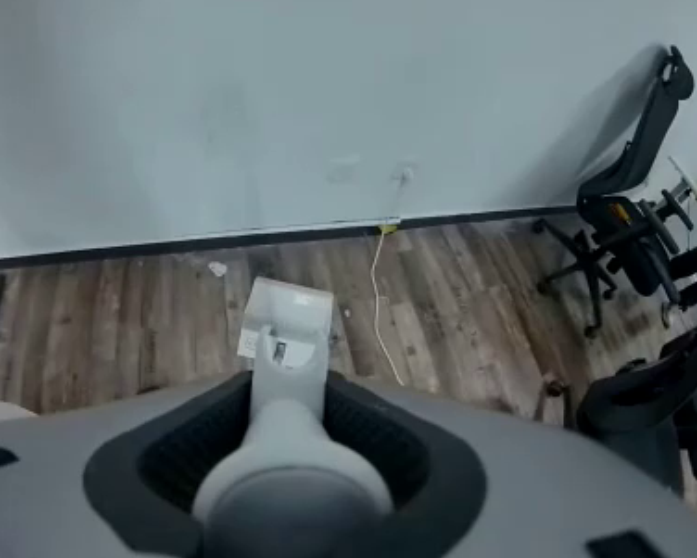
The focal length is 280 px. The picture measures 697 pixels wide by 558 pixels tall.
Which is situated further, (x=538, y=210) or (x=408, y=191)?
(x=538, y=210)

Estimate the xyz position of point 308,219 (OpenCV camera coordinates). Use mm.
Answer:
(-135, -204, 943)

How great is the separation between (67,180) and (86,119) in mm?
222

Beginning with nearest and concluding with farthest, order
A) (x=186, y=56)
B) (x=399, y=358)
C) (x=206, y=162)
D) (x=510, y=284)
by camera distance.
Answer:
(x=186, y=56) < (x=206, y=162) < (x=399, y=358) < (x=510, y=284)

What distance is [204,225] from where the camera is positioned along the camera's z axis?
2.674 ft

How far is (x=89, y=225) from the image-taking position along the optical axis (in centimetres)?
63.9

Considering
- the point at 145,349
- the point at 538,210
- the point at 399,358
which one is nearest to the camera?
the point at 145,349

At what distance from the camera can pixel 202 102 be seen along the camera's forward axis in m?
0.47

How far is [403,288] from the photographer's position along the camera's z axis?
3.498 feet

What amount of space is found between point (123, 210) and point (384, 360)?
95.0 centimetres

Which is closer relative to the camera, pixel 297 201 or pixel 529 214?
pixel 297 201

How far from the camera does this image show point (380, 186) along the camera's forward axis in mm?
897

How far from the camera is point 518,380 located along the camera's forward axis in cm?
102.6

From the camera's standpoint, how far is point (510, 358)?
1.06 meters

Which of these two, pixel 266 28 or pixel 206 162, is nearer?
pixel 266 28

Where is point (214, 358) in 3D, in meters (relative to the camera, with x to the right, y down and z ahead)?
(-0.401, 0.256, 0.792)

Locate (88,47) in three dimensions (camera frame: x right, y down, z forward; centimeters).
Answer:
(-46.5, -41.9, 26.6)

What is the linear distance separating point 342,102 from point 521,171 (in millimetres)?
866

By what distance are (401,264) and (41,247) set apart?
4.484 feet

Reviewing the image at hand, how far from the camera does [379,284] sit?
1047 millimetres

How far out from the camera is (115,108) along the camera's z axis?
1.299 feet

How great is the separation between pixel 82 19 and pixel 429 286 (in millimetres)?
1256

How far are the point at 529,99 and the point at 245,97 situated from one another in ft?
2.75
